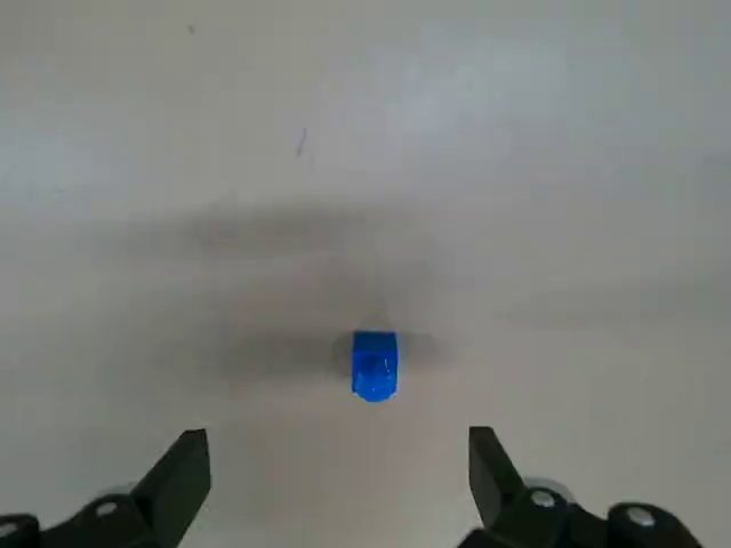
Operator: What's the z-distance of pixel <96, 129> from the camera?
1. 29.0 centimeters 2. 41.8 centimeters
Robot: 1
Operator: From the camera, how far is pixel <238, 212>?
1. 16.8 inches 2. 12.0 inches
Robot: 2
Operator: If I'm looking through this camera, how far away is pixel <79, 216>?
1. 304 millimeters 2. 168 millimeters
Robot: 1
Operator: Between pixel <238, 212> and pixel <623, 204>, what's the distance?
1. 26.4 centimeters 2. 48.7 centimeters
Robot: 1
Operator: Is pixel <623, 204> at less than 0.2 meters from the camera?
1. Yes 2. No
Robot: 2
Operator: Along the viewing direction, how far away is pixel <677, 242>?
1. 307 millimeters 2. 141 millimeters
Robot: 1
